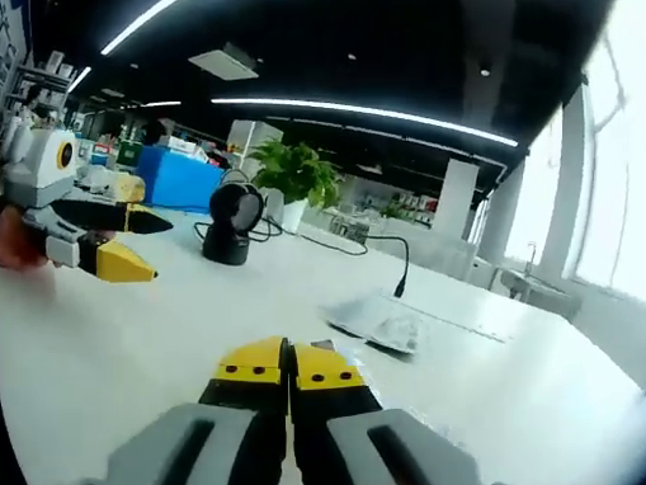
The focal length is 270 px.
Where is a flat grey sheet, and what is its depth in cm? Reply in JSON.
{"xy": [372, 321], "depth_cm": 32.8}
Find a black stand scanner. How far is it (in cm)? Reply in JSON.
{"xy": [225, 219], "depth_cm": 42.2}
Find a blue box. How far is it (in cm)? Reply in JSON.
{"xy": [182, 180], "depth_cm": 67.0}
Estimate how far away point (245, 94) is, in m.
4.919
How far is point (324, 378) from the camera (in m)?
0.077
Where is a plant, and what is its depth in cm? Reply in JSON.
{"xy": [291, 173], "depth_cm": 89.9}
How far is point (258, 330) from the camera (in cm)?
26.3
